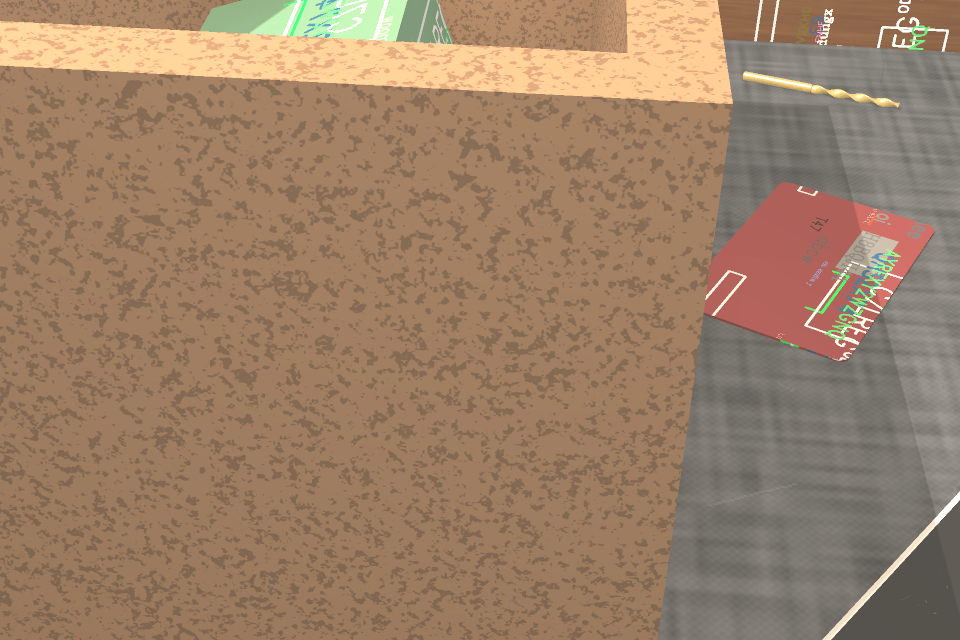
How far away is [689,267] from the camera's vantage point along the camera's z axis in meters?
0.183

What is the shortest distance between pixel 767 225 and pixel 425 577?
0.896ft

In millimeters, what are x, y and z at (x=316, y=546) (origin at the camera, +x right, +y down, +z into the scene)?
(-25, 35, 218)

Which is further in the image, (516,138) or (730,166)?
(730,166)

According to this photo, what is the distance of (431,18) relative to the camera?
15.69 inches

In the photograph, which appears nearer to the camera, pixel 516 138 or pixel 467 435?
pixel 516 138

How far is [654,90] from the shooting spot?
0.171 metres

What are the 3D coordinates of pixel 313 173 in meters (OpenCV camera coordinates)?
(-0.021, -0.018, 0.179)

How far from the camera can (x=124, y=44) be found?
178 mm

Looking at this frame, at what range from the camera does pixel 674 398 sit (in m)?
0.196

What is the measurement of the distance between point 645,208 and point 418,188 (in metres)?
0.029

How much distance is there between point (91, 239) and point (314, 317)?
0.031 meters

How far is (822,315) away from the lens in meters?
0.423

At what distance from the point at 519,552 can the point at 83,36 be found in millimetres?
98

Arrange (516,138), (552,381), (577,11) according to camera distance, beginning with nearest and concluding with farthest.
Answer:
(516,138) < (552,381) < (577,11)

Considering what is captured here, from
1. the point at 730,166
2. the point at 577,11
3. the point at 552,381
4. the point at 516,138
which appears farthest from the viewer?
the point at 730,166

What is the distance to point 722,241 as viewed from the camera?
45.7cm

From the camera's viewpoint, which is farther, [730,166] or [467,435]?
[730,166]

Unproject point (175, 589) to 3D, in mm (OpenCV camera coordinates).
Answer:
(-49, 43, 226)

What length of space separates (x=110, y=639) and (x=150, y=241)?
0.081 meters

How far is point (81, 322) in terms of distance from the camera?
0.195 metres

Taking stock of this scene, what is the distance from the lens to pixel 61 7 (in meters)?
0.439

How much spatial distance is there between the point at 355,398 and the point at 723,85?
0.068 meters
